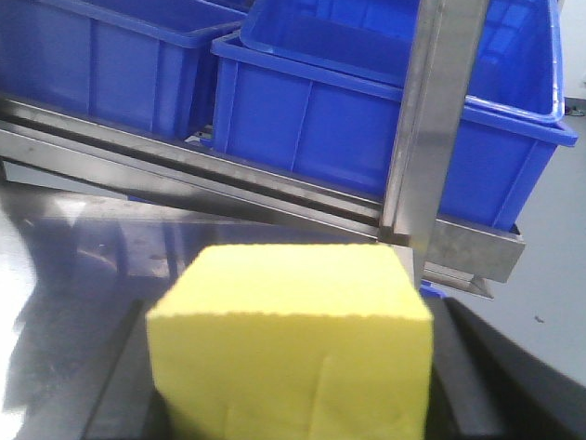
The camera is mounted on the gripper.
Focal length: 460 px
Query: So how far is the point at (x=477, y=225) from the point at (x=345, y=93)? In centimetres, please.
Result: roughly 25.4 cm
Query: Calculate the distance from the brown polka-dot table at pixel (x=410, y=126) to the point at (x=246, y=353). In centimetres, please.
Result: brown polka-dot table not visible
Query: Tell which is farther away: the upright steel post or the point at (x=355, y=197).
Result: the point at (x=355, y=197)
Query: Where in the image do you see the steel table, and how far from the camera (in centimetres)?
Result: (x=80, y=266), 47.8 cm
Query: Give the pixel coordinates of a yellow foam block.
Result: (x=293, y=340)
